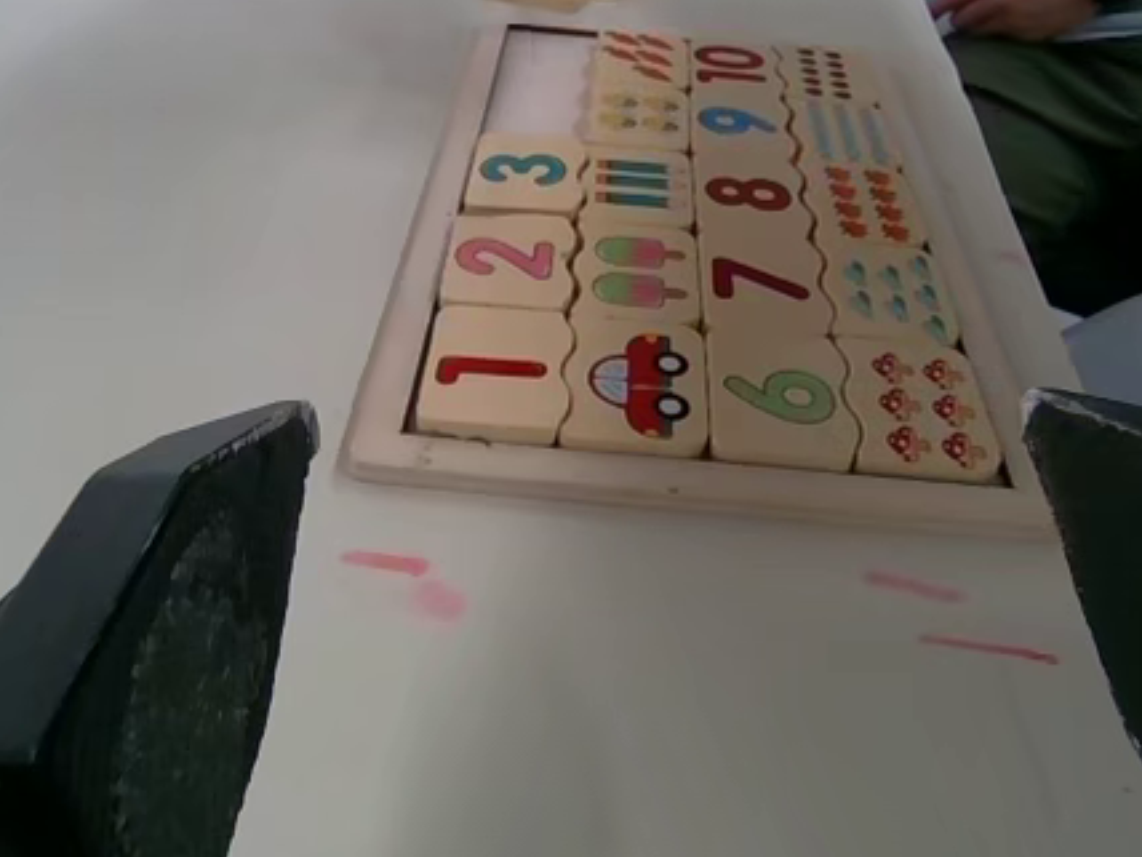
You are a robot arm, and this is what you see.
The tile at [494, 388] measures 0.03 metres across.
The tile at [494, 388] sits 0.20 metres from the camera.
